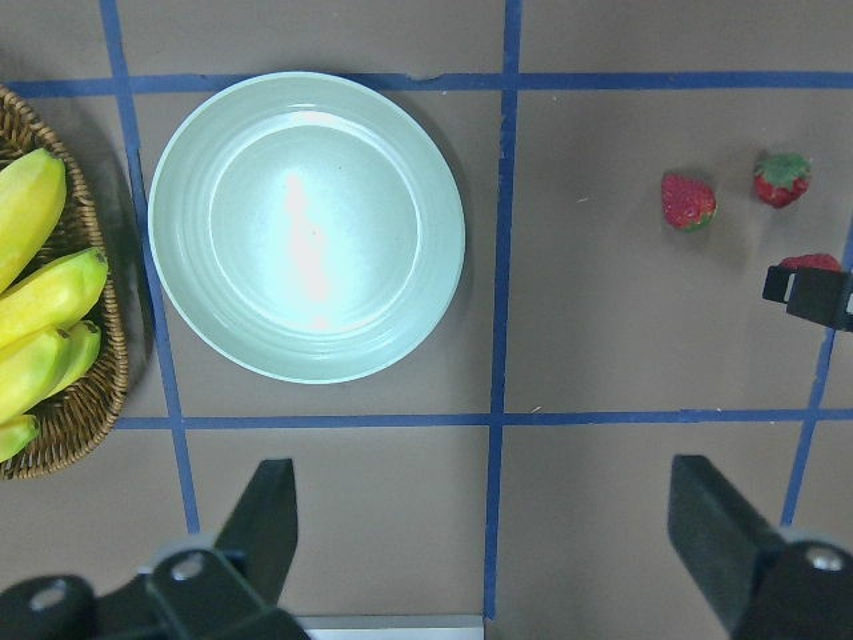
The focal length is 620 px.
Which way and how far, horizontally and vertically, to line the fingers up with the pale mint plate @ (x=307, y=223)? 4.0 in left, then 1.9 in up.
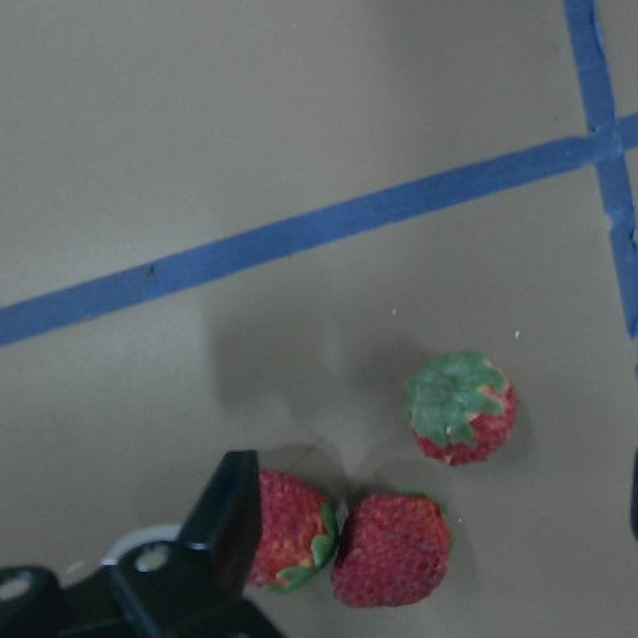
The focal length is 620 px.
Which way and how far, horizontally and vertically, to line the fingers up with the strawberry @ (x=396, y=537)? 0.5 in left, then 1.0 in down.
